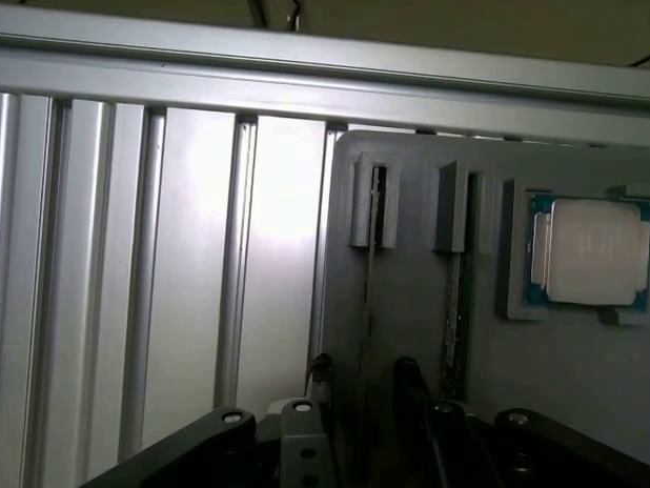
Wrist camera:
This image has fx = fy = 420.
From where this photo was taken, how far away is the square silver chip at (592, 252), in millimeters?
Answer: It's about 162 millimeters away.
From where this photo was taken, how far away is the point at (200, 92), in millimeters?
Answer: It's about 179 millimeters away.
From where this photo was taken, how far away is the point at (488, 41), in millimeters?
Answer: It's about 1043 millimeters away.
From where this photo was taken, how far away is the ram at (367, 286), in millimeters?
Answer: It's about 169 millimeters away.
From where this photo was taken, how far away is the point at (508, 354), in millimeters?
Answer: It's about 174 millimeters away.
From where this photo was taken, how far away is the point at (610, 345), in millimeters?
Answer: It's about 176 millimeters away.
